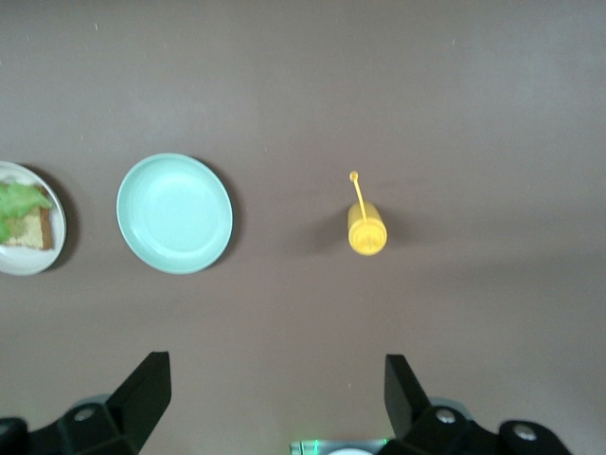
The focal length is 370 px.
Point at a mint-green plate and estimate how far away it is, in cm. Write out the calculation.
Pixel: (173, 206)
Opposite edges: (174, 154), (174, 273)
Apparent size = 273 − 154 = 119 px
True size ≈ 20.1 cm
Distance from the camera = focal length × true size / apparent size = 370 × 20.1 / 119 = 62.5 cm
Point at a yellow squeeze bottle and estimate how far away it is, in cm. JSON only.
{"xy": [366, 227], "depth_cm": 44.5}
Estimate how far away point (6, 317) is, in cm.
71.2
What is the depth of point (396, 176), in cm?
57.3
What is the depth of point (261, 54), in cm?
55.3
